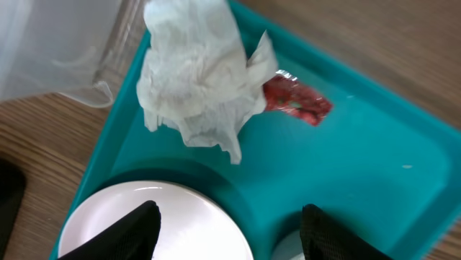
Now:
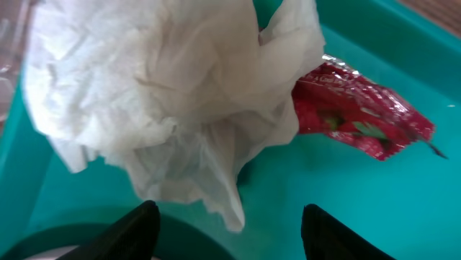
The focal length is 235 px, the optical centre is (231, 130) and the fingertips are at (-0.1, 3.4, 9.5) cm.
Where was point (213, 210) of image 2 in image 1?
[224, 150]
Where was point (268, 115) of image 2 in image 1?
[251, 99]
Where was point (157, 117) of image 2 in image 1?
[198, 101]
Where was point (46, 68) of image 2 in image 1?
[150, 77]
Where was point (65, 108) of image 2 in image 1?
[156, 96]
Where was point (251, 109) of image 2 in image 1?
[243, 96]
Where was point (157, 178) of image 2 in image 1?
[195, 134]
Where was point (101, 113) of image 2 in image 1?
[169, 100]
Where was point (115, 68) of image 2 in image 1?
[179, 77]
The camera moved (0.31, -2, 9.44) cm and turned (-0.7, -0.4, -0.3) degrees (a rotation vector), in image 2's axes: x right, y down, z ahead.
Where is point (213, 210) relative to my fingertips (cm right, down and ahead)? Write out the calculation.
Match in image 1: (224, 150)
Lens distortion: small
Without the rotation = (224, 150) rotated by (0.7, 0.4, 0.3) degrees = (226, 147)
Shift in y = 147 - 210 = -63 px
Pixels from centre = 147 - 130 = 17 px
Depth = (focal length · move down - pixels from centre · move ahead) / shift = (235 · (-2) - 17 · 9.44) / (-63) = (-470 - 160.48) / (-63) = -630.48 / (-63) = 10.0 cm
Right of the camera = (x - centre x) · depth / focal length = (213 - 231) · 10.0 / 235 = -0.8 cm
Down from the camera = (y - centre y) · depth / focal length = (210 - 130) · 10.0 / 235 = 3.4 cm
Offset = (right, down, depth) - fingertips = (-0.8, 3.4, 10.0) - (-0.1, 3.4, 9.5) = (-0.7, 0.0, 0.5) cm
Between the fingers? yes
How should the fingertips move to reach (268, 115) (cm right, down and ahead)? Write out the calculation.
Match in image 1: (251, 99)
Lens distortion: small
Without the rotation = (251, 99) rotated by (0.7, 0.4, 0.3) degrees = (253, 96)
Shift in y = 96 - 115 = -19 px
Pixels from centre = 96 - 130 = -34 px
Depth = (focal length · move down - pixels from centre · move ahead) / shift = (235 · (-2) - (-34) · 9.44) / (-19) = (-470 - (-320.96)) / (-19) = -149.04 / (-19) = 7.8 cm
Right of the camera = (x - centre x) · depth / focal length = (268 - 231) · 7.8 / 235 = 1.2 cm
Down from the camera = (y - centre y) · depth / focal length = (115 - 130) · 7.8 / 235 = -0.5 cm
Offset = (right, down, depth) - fingertips = (1.2, -0.5, 7.8) - (-0.1, 3.4, 9.5) = (1.3, -3.9, -1.7) cm
Between the fingers? no
